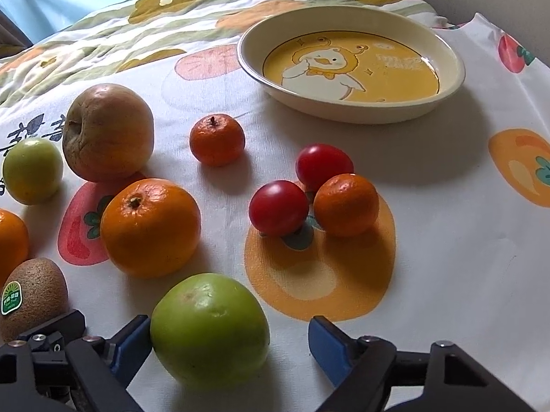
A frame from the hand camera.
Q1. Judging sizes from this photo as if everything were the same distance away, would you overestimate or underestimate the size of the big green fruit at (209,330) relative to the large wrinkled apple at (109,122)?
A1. overestimate

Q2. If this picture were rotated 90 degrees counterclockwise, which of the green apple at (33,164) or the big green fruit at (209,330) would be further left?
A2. the green apple

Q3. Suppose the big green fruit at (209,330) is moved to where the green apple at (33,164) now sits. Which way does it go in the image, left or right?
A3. left

